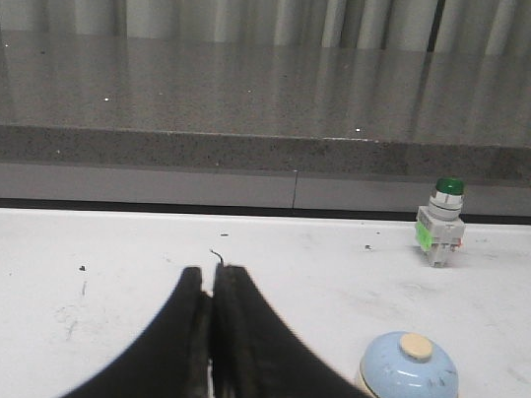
**To spot the bell near the beginning of an edge-to-edge sweep of the photo, should the sweep begin at the left or right edge?**
Right.

**Is it correct to say that the bell sits nearer to the camera than the green-topped button located at (441,221)?**
Yes.

**Sweeping a ruler's edge top-to-bottom across the picture, which object does it meet first, the green-topped button located at (441,221) or the bell?**
The green-topped button.

**If two balls were rolled at equal speed straight from the camera, one to the bell and one to the green-topped button located at (441,221), which object would be hit first, the green-topped button located at (441,221) or the bell?**
The bell.

**Counting pixel rows from the top of the image, which of the bell or the green-topped button located at (441,221) has the higher row index?**
The bell.

